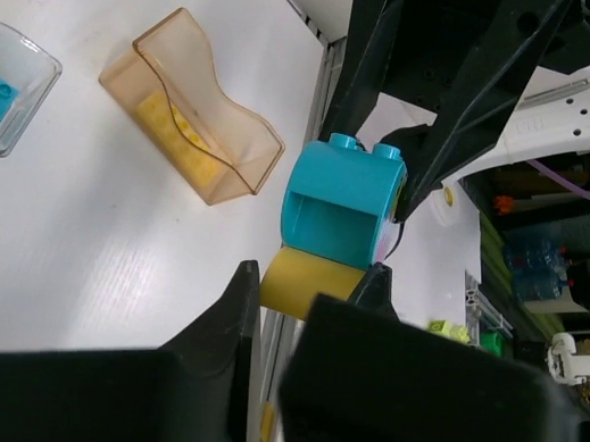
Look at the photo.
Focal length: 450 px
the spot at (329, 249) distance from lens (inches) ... 5.7
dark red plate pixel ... Not in frame.
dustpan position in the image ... Dustpan not found.
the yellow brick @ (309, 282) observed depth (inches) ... 5.6
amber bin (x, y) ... (238, 132)
